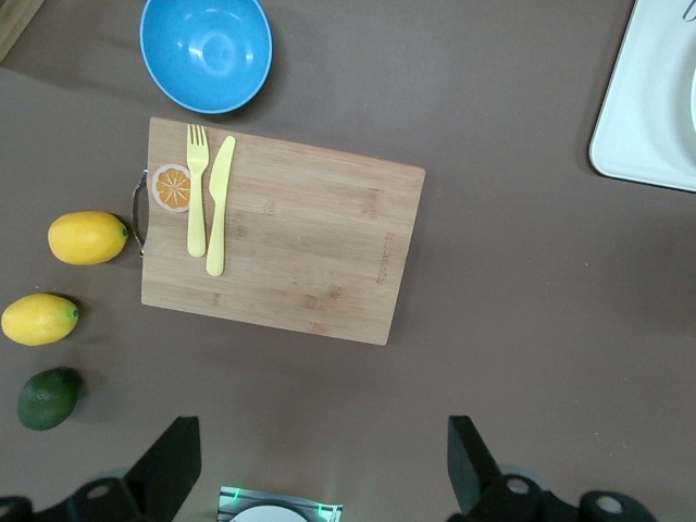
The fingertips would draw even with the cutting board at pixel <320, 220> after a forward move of 0.364 m.
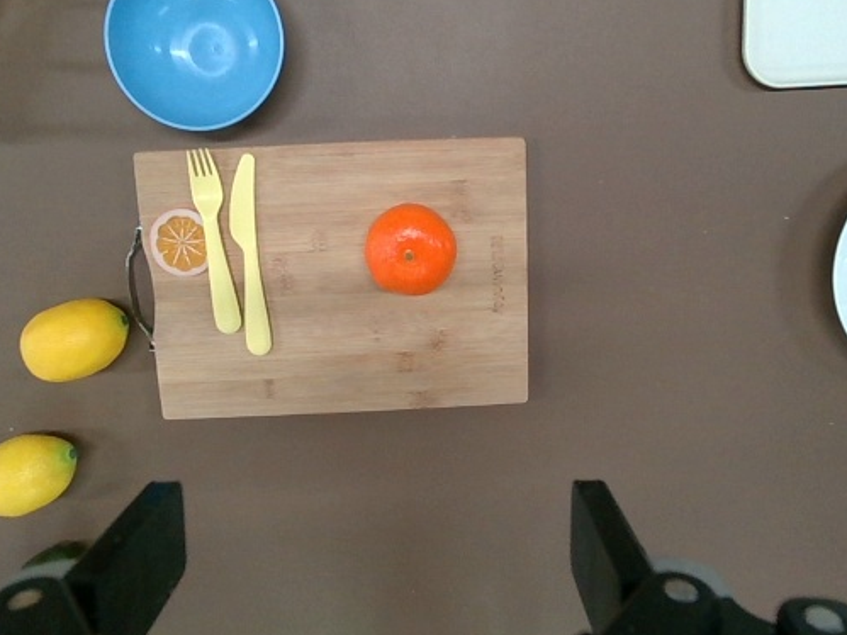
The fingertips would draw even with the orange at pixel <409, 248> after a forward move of 0.349 m.
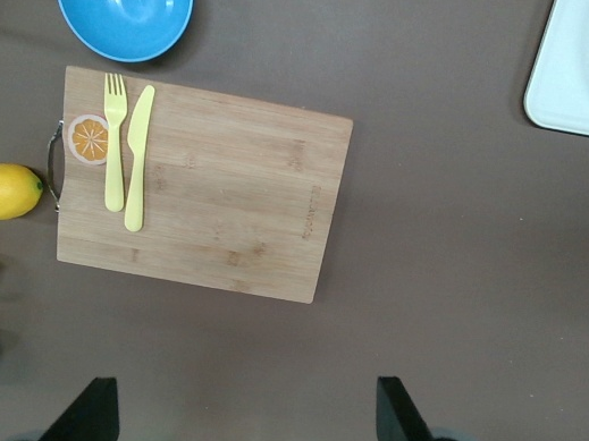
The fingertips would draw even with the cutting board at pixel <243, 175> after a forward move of 0.364 m.
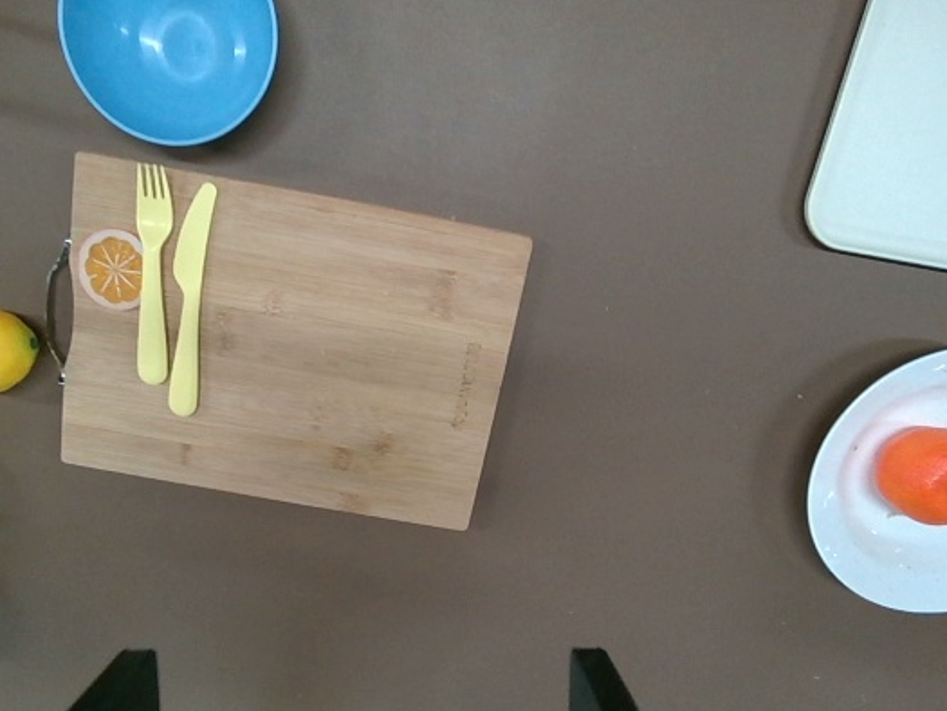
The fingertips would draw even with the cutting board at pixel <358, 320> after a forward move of 0.363 m.
